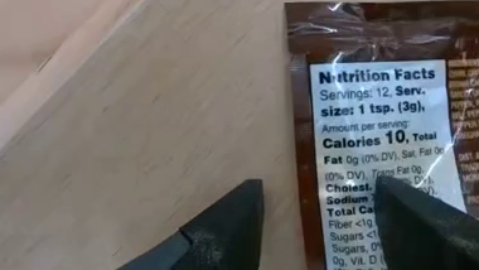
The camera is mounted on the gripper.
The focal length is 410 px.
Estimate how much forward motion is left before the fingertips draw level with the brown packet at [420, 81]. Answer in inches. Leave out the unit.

0.3

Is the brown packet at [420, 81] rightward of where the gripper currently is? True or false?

True

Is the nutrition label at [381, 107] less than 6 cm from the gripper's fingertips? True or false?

True

